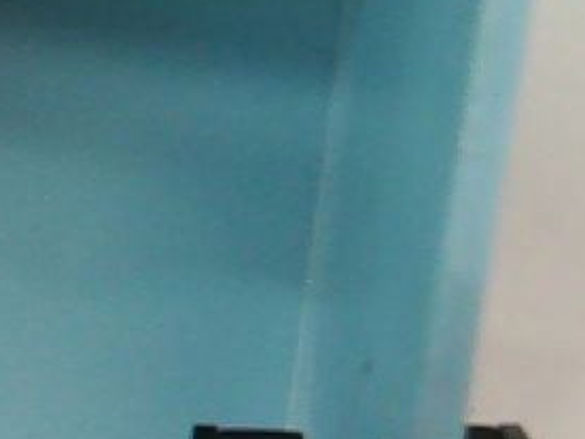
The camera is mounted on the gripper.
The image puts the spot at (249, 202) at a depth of 197 millimetres.
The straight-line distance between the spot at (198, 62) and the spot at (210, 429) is 98 millimetres.
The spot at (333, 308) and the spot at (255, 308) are 37 millimetres apart.
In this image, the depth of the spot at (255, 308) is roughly 195 millimetres.
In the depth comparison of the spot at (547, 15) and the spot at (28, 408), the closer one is the spot at (28, 408).
